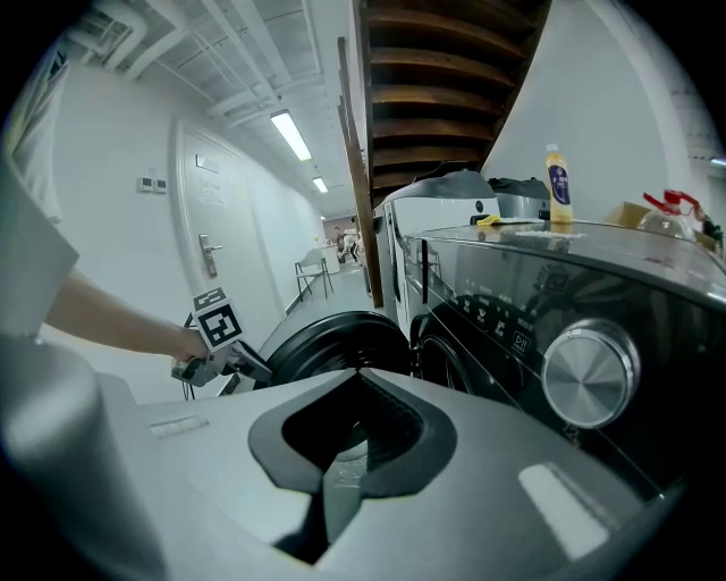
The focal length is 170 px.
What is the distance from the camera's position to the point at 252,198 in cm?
163.1

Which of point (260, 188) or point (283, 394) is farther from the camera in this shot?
point (260, 188)

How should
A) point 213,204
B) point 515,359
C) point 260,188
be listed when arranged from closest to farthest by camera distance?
1. point 515,359
2. point 213,204
3. point 260,188

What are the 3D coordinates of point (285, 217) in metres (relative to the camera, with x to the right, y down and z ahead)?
(-1.213, -1.139, 2.507)

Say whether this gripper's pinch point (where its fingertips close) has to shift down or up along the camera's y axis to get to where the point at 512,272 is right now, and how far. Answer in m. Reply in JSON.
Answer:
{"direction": "up", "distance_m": 0.066}

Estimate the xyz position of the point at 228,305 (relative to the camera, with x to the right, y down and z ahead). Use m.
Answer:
(-0.193, 0.025, 0.214)

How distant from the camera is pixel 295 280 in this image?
2.585 m

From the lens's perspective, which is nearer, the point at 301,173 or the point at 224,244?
the point at 224,244

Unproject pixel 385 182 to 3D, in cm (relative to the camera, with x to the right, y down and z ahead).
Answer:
(22.1, -98.0, 142.9)

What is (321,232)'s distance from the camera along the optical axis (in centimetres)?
391.6

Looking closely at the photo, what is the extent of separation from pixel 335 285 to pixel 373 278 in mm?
1346

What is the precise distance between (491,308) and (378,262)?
1.630 m

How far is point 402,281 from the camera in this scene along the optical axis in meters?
0.865

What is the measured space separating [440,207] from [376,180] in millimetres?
1078

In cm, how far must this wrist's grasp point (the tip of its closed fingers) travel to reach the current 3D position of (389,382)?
3.1

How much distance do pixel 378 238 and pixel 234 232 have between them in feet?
4.301

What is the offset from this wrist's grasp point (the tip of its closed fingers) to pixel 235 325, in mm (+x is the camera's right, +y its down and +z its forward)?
(-181, 2, 114)

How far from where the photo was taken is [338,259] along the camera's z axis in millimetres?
3756

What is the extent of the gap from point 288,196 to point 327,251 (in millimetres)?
1286

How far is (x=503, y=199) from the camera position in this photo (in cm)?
76.8

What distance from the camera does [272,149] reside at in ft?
6.677

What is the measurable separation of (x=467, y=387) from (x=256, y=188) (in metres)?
2.490

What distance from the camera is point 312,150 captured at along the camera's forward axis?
229.1 centimetres

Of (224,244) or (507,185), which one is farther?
(224,244)

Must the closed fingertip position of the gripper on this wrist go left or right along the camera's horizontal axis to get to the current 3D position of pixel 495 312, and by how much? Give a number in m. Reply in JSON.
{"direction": "right", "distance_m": 0.135}

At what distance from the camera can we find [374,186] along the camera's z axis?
1.440 meters

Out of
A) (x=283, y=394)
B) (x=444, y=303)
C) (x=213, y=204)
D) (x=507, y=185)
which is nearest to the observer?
(x=283, y=394)
